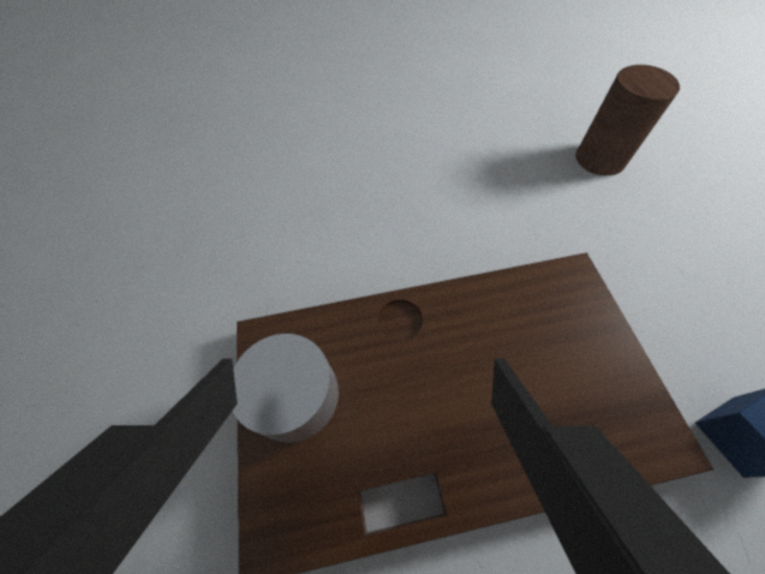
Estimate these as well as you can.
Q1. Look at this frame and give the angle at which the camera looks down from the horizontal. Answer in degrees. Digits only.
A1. 61

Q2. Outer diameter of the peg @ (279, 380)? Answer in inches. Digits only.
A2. 2

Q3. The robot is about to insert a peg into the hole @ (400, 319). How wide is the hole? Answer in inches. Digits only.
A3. 1

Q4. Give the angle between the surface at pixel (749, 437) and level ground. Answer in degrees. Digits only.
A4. 90

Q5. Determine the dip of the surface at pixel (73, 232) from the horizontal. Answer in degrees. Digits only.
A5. 0

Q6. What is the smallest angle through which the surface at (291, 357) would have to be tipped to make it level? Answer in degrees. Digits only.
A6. 0

